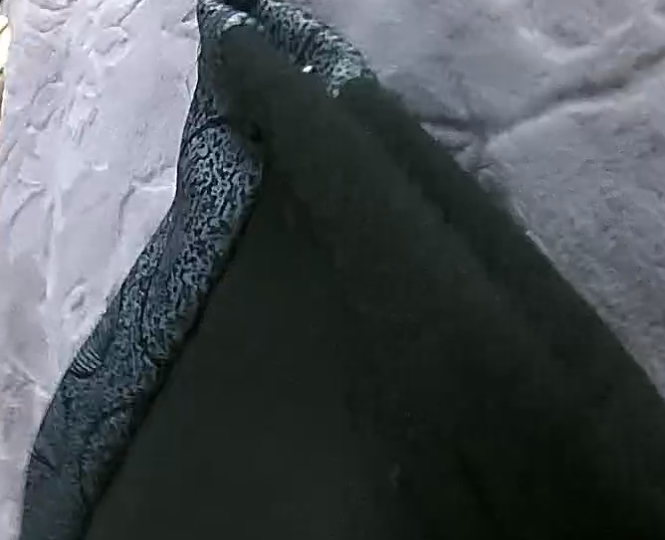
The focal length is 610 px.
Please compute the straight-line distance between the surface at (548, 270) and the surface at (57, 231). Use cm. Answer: 17.8 centimetres
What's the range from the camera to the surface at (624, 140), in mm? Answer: 67 millimetres
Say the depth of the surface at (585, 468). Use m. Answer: 0.063 metres
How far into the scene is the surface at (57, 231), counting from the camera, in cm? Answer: 20.1 centimetres
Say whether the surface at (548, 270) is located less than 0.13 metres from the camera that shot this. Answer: yes
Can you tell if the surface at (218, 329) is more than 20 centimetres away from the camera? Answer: no
